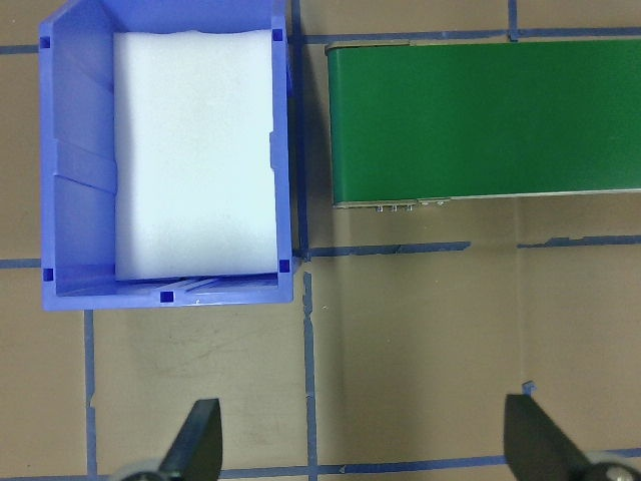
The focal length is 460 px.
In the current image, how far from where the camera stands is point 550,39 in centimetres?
52.2

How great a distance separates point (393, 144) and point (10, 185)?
16.69 inches

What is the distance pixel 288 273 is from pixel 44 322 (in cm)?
31.1

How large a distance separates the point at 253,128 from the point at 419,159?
0.588ft

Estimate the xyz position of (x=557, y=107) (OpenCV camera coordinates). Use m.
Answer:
(0.228, -0.130, 0.453)

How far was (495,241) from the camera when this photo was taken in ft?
1.698

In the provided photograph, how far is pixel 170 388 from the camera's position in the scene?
514mm

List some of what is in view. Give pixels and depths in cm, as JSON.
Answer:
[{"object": "blue plastic bin", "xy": [59, 180], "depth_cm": 40.6}]

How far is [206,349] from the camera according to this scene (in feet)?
1.689

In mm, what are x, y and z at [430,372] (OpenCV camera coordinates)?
(117, 146, 515)

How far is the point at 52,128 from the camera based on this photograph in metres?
0.401

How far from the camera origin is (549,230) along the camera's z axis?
518 millimetres

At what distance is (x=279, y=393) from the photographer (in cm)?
51.4

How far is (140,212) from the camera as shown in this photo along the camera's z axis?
0.493 metres

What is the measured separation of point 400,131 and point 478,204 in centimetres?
13.5
